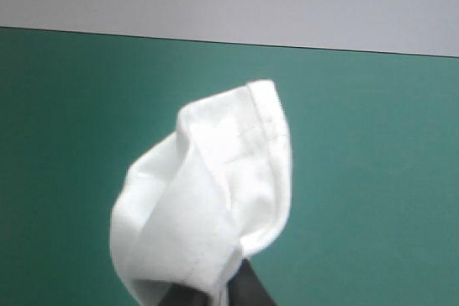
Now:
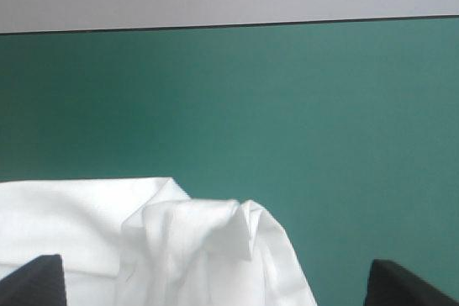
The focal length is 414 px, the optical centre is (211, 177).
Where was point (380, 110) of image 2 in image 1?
[326, 96]
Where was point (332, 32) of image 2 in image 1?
[300, 54]
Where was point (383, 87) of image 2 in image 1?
[329, 85]
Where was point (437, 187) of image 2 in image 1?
[358, 138]
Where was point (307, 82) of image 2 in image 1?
[283, 78]
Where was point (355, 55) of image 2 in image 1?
[313, 67]
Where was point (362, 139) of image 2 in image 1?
[315, 110]
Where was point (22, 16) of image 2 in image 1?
[100, 25]
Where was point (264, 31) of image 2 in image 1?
[258, 49]
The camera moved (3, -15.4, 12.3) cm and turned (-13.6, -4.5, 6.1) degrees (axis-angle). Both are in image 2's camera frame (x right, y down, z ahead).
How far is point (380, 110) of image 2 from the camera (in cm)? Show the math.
Match in image 1: (326, 96)
Lens distortion: small
Without the rotation = (326, 96) rotated by (13.6, 4.5, -6.1) degrees = (357, -32)
Shift in y = -32 − 110 = -142 px
Pixels from centre = -32 − 177 = -209 px
Depth = (focal length × move down − pixels from centre × move ahead) / shift = (414 × (-15.4) − (-209) × 12.3) / (-142) = (-6375.6 − (-2570.7)) / (-142) = -3804.9 / (-142) = 26.8 cm
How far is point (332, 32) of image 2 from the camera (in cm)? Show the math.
Match in image 1: (300, 54)
Lens distortion: small
Without the rotation = (300, 54) rotated by (13.6, 4.5, -6.1) degrees = (326, -80)
Shift in y = -80 − 32 = -112 px
Pixels from centre = -80 − 177 = -257 px
Depth = (focal length × move down − pixels from centre × move ahead) / shift = (414 × (-15.4) − (-257) × 12.3) / (-112) = (-6375.6 − (-3161.1)) / (-112) = -3214.5 / (-112) = 28.7 cm
